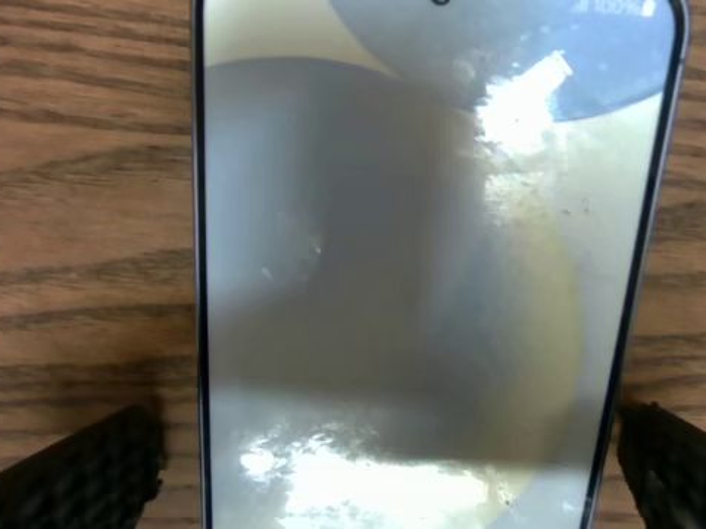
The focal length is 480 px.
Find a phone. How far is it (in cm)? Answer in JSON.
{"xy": [433, 132], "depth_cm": 8.3}
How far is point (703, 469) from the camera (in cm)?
7.4
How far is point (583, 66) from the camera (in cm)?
8.0
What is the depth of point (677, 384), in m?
0.09
